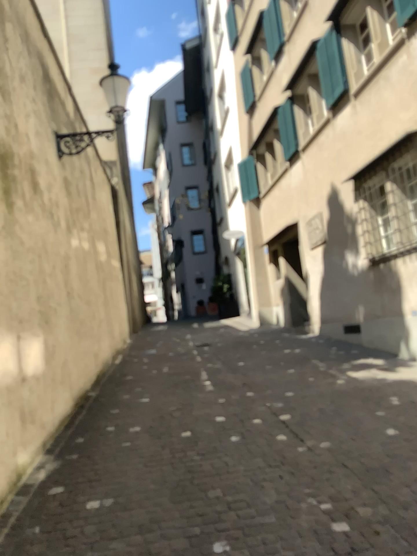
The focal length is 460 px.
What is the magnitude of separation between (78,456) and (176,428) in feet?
3.22

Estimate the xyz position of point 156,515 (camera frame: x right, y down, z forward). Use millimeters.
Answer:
(-339, 1526, 2918)

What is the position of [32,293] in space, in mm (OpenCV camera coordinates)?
(-1705, 162, 4395)

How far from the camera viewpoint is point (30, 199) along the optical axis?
185 inches

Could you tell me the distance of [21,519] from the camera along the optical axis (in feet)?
9.77

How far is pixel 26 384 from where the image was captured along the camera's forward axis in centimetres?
386

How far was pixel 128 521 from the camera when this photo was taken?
2867mm

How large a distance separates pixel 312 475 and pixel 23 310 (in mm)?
2810

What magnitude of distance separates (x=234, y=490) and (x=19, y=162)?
3618mm

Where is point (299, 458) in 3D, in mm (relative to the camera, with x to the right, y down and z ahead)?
(714, 1437, 3600)

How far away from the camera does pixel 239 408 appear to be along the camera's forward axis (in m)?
4.98

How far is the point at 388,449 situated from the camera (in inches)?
141

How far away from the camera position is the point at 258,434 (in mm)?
4188

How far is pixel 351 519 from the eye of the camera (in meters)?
2.69

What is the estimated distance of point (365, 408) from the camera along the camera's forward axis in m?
4.60
